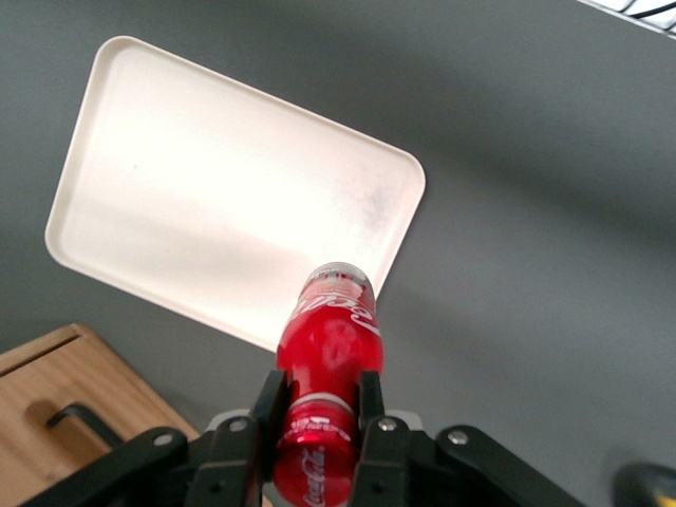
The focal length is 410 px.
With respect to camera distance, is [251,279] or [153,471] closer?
[153,471]

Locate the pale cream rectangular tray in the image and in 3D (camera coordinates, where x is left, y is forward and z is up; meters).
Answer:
(157,190), at (0.209, 0.458, 0.072)

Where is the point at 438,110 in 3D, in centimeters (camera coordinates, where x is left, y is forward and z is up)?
(-10.3, 43.6, 15.4)

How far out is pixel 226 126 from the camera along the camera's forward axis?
44.5cm

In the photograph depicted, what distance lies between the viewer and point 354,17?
0.425 metres

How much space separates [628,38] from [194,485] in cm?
54.3

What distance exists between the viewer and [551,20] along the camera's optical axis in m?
0.419

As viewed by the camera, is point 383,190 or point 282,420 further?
point 383,190

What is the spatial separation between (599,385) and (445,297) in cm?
21.4

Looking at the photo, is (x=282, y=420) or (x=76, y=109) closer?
(x=282, y=420)

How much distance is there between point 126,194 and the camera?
1.508 ft

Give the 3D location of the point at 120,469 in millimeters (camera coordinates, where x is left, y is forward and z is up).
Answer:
(51, 92, -49)

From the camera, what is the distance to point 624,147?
1.430 feet

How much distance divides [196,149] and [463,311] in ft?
1.153

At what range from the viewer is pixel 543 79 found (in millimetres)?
428

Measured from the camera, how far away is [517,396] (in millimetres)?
482

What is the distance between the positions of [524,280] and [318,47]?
0.343 metres

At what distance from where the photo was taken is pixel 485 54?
0.426 meters
